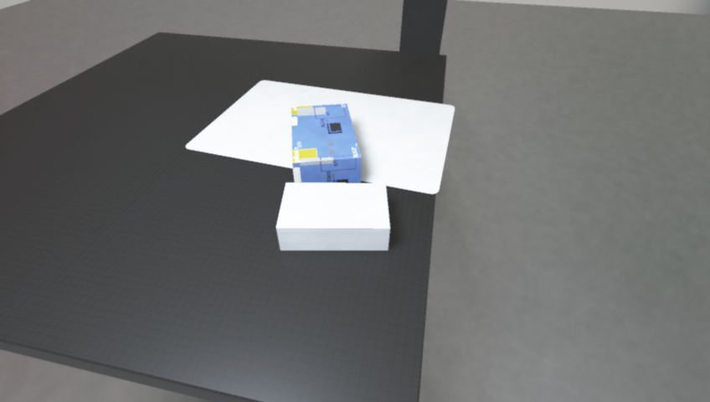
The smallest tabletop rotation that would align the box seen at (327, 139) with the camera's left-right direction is 82 deg.
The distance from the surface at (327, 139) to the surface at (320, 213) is 16 centimeters.
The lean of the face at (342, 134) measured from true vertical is 90 deg.
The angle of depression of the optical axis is 41 deg.
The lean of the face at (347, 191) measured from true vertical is 90 deg.
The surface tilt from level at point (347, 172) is 90 deg.
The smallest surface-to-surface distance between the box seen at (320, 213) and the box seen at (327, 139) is 3 centimeters.
